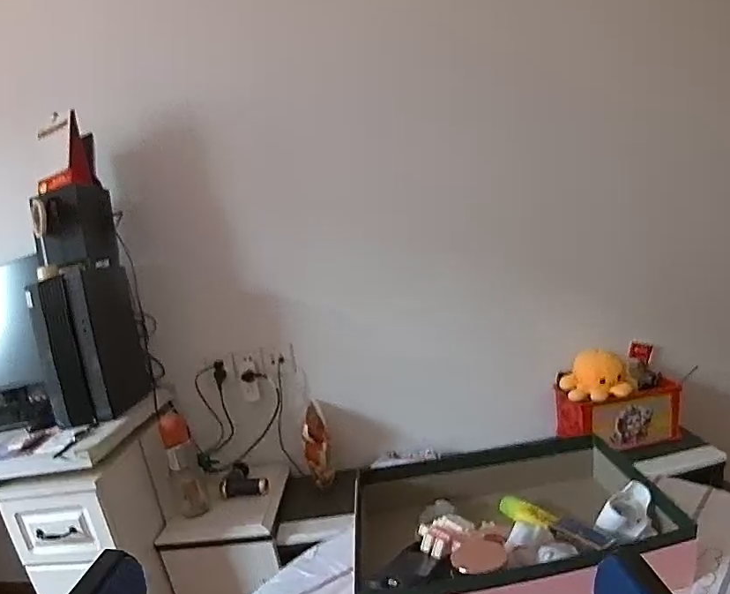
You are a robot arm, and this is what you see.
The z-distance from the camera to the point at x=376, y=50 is 143.2 centimeters.
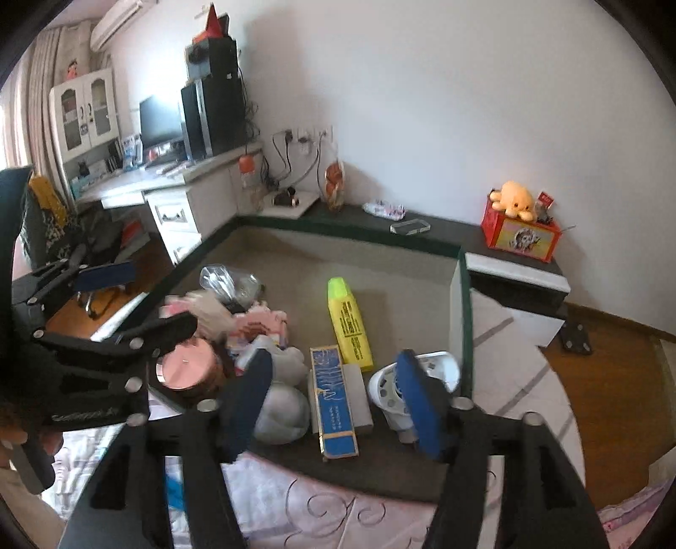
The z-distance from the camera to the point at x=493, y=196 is 83.3 centimeters.
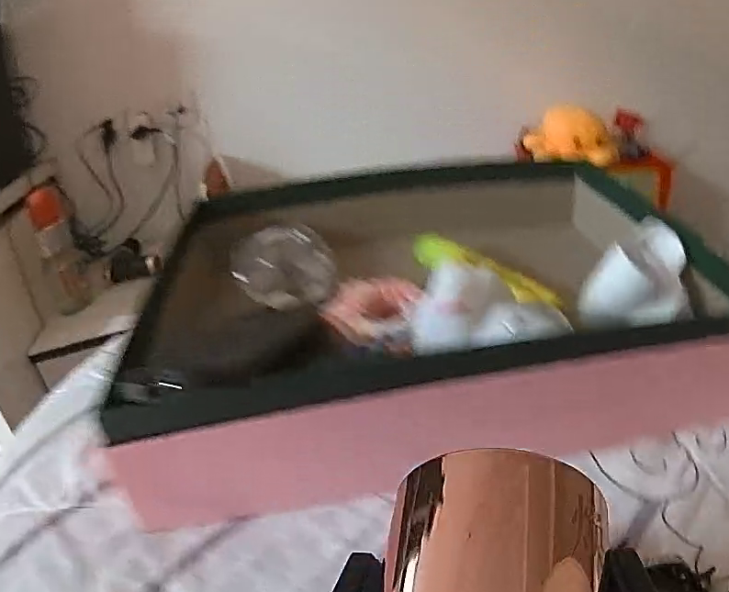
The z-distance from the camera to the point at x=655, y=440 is 20.7 centimeters.
